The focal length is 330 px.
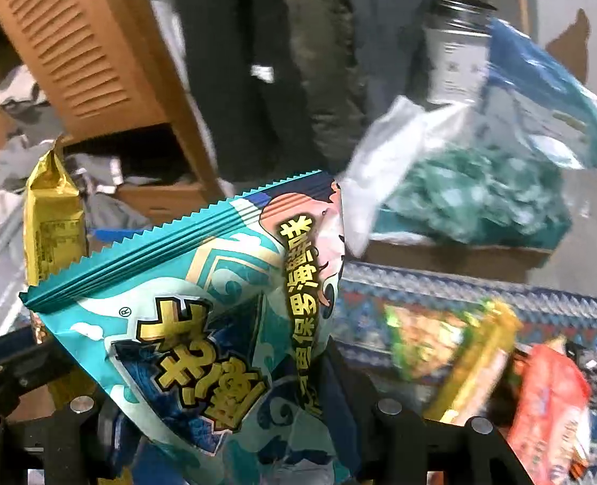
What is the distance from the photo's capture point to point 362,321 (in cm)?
35.6

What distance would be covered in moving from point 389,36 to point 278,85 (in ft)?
0.688

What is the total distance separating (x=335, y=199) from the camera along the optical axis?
107mm

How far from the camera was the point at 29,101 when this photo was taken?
719mm

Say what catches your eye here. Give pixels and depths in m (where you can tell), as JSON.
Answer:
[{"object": "teal snack bag", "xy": [208, 341], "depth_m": 0.089}, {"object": "louvred wooden door", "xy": [74, 31], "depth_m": 0.496}, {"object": "green packet", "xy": [427, 336], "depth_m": 0.282}, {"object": "orange-red packet", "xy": [550, 416]}]

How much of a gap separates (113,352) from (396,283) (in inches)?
13.40

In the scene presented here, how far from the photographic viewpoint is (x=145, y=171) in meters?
1.015

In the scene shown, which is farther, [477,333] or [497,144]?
[497,144]

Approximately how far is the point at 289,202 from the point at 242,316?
37mm

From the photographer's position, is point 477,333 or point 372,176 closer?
point 477,333

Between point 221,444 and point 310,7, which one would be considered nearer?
point 221,444

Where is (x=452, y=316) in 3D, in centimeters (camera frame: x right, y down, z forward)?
(15.0, 6.8, 28.8)

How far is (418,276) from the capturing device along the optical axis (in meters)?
0.368

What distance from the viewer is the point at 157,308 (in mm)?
78

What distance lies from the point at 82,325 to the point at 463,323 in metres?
0.303

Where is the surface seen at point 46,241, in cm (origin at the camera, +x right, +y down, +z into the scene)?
(-11.2, -0.2, 11.7)

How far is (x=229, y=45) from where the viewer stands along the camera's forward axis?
457 millimetres

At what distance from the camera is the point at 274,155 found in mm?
597
